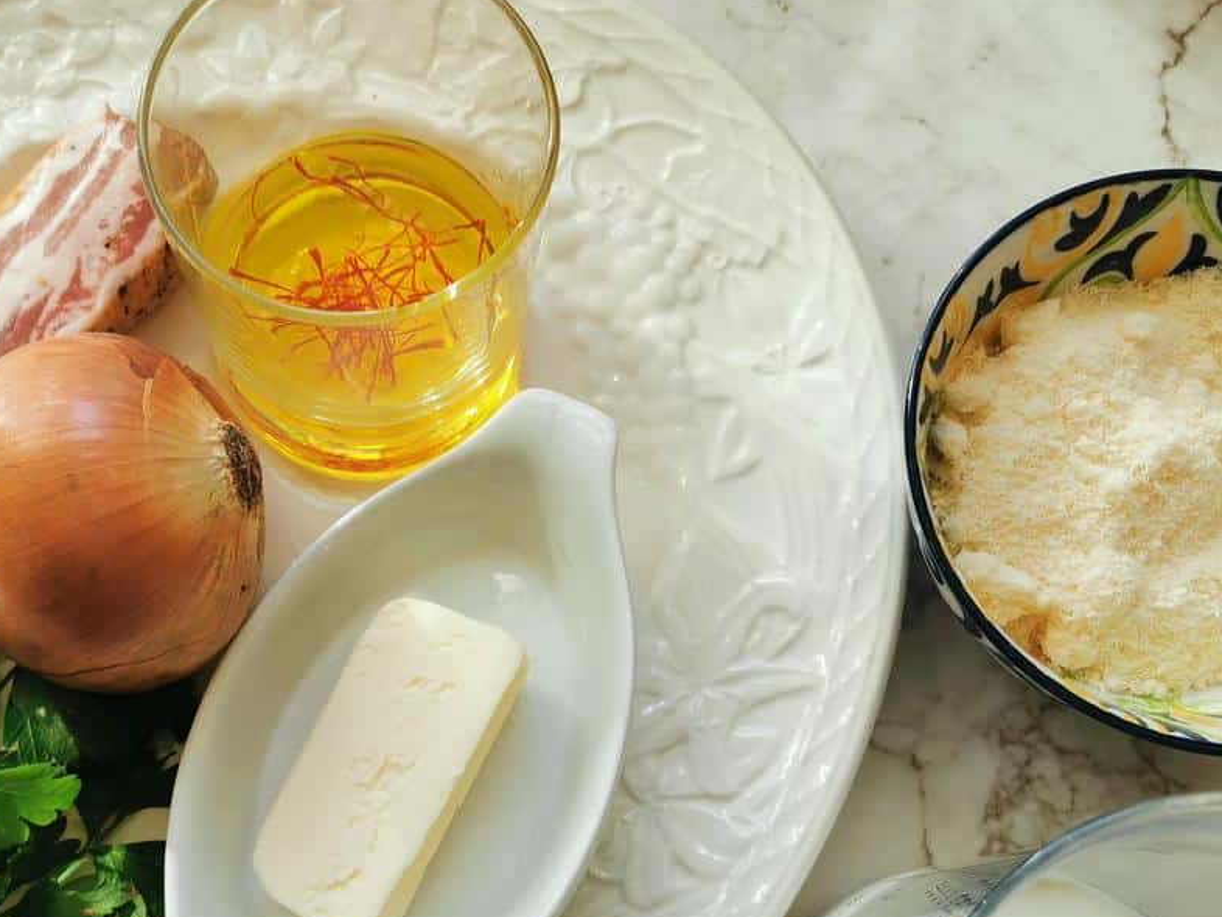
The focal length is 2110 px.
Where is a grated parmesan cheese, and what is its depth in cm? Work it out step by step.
Pixel: (1141, 479)
Endpoints: (1131, 692), (1152, 282)
Span in pixels = √((1152 - 1131)² + (692 - 282)²) = 411 px
Actual span ≈ 8.5 cm
Distance from the camera = focal length · actual span / span in pixels = 2110 · 8.5 / 411 = 43.6 cm
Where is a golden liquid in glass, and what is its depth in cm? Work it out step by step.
Pixel: (366, 300)
Endpoints: (335, 135), (395, 471)
Span in pixels = √((395 - 335)² + (471 - 135)²) = 341 px
Actual span ≈ 7.4 cm
Distance from the camera = focal length · actual span / span in pixels = 2110 · 7.4 / 341 = 45.8 cm
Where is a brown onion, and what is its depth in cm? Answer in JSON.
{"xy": [95, 513], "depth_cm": 40.4}
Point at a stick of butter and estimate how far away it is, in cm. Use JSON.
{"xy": [387, 768], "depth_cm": 41.8}
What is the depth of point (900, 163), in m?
0.485
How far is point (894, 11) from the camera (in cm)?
49.1
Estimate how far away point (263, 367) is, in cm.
44.5
